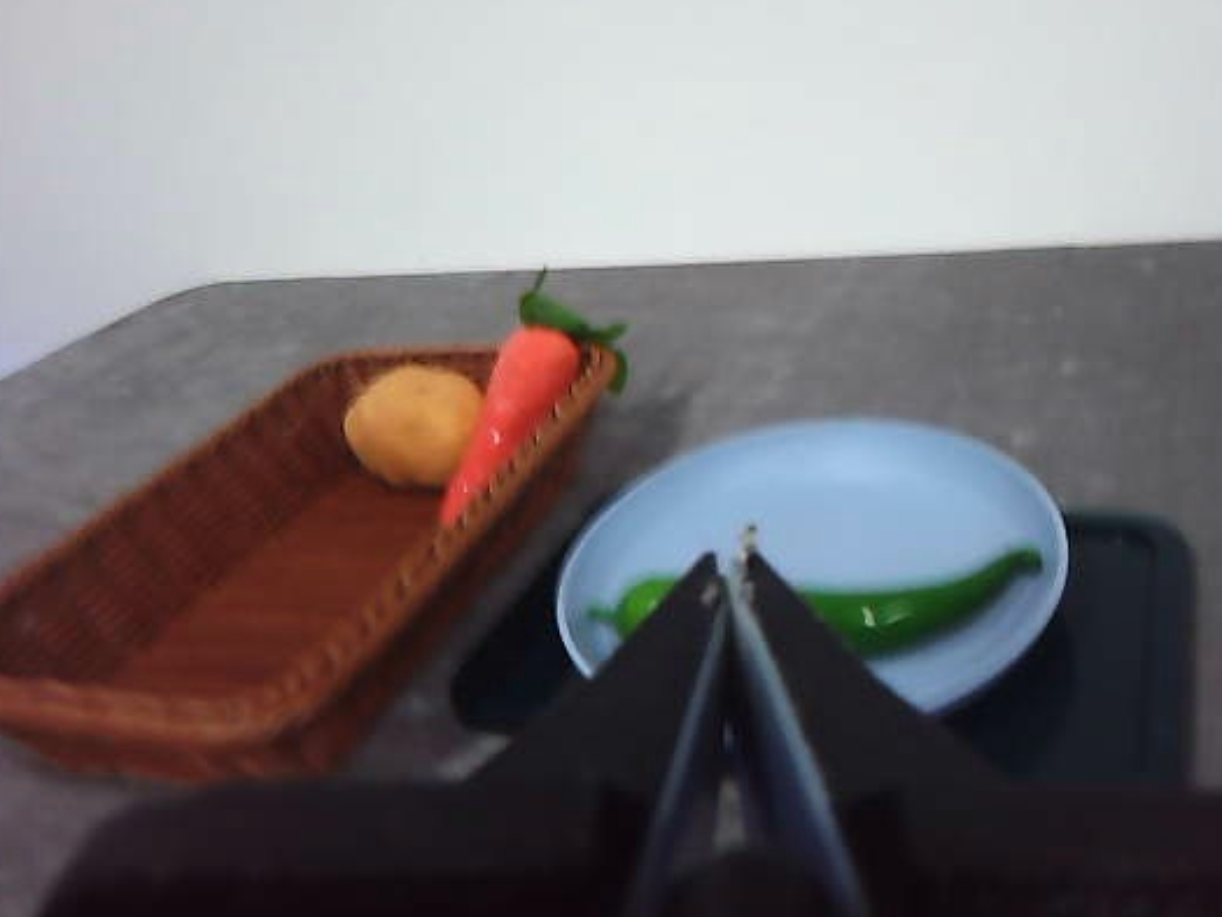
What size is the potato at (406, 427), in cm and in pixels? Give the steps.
Physical size ≈ 6.0 cm
Edge pixels: (384, 479), (432, 367)
Apparent size = sqrt((432 - 384)^2 + (479 - 367)^2) = 122 px
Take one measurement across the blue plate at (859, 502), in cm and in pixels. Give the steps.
Physical size ≈ 19.2 cm
Edge pixels: (583, 529), (1063, 582)
Apparent size = sqrt((1063 - 583)^2 + (582 - 529)^2) = 483 px
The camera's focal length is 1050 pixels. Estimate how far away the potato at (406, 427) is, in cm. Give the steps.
Distance = focal length * physical size / apparent size = 1050 * 6.0 / 122 = 51.6 cm
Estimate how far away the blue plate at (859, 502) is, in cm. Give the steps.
Distance = focal length * physical size / apparent size = 1050 * 19.2 / 483 = 41.7 cm
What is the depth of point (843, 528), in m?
0.45
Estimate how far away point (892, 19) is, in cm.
69.2
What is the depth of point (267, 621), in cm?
45.4
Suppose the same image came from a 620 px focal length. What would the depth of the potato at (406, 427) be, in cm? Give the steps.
Distance = focal length * physical size / apparent size = 620 * 6.0 / 122 = 30.5 cm
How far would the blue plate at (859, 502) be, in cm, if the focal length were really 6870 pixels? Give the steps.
Distance = focal length * physical size / apparent size = 6870 * 19.2 / 483 = 273.1 cm
